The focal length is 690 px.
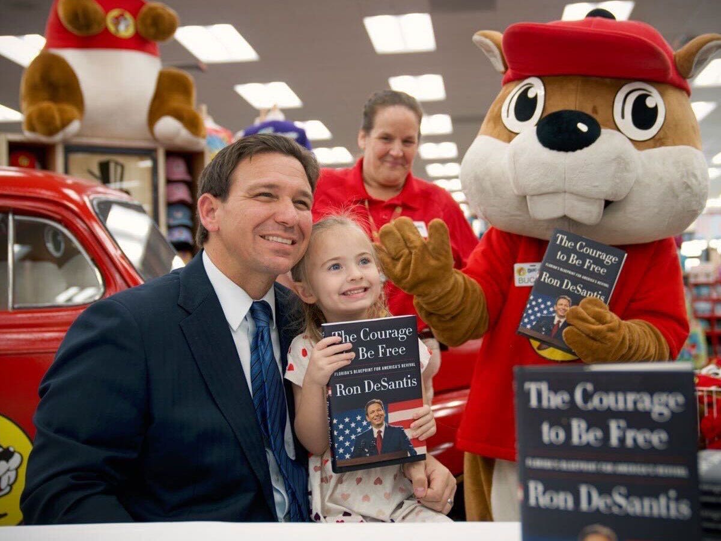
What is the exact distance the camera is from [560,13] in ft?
23.8

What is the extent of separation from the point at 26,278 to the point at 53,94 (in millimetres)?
1671

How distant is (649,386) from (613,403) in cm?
4

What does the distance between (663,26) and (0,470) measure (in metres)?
7.83

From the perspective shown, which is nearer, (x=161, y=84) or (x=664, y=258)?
(x=664, y=258)

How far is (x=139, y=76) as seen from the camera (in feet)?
13.2

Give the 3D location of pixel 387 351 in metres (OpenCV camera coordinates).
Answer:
(0.05, 0.16, 1.36)

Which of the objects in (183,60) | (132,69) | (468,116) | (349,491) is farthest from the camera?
(468,116)

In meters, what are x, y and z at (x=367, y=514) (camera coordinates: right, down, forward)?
(0.02, 0.53, 1.50)

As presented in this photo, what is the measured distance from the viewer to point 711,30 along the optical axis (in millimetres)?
7869

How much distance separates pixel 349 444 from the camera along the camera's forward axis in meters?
1.34

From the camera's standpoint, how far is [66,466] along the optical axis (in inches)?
50.9

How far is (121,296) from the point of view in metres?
1.49

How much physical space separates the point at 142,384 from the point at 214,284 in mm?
298

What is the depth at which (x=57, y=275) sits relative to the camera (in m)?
2.66

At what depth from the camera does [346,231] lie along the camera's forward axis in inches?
65.0

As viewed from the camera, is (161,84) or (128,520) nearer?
(128,520)

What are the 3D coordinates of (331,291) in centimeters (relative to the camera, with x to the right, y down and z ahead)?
(-7, 5, 160)

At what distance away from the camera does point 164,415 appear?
140 cm

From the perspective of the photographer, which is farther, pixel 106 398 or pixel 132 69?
pixel 132 69

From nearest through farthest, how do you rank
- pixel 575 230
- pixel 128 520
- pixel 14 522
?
pixel 128 520, pixel 575 230, pixel 14 522

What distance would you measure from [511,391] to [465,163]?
0.65 meters

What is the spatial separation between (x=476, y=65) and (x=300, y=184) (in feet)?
25.5
